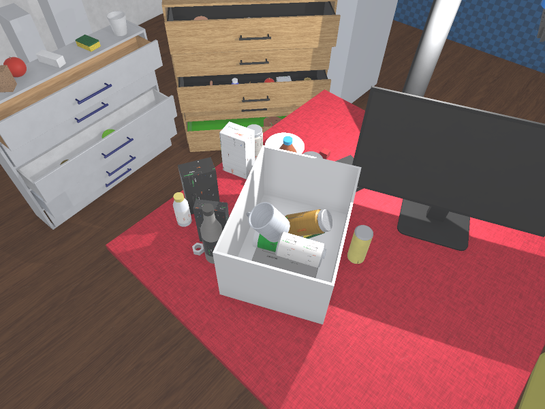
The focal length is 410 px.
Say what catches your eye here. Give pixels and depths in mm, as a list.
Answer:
- can (360, 244): 1148 mm
- box (238, 149): 1345 mm
- bottle (182, 210): 1242 mm

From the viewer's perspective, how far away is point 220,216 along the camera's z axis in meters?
1.155

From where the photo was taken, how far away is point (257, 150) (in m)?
1.456

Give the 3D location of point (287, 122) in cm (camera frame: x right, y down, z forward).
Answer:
(6.2, -33.0, 164.1)

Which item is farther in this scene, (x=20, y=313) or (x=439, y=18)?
(x=20, y=313)

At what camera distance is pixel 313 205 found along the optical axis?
4.475ft

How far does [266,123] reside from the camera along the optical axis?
100.61 inches

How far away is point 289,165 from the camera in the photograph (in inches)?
49.41

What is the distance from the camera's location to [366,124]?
1.137m

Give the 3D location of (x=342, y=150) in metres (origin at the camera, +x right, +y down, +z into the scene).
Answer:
(0.264, -0.202, 1.542)

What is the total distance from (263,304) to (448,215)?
685 mm

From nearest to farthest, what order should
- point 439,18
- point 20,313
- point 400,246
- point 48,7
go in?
point 439,18
point 400,246
point 20,313
point 48,7

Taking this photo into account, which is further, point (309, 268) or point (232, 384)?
point (232, 384)

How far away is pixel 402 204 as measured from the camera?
1.368 meters

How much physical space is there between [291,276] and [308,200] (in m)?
0.436

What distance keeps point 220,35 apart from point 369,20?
38.79 inches

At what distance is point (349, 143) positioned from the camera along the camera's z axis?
1.569 metres

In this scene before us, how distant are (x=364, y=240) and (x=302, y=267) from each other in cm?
19.2
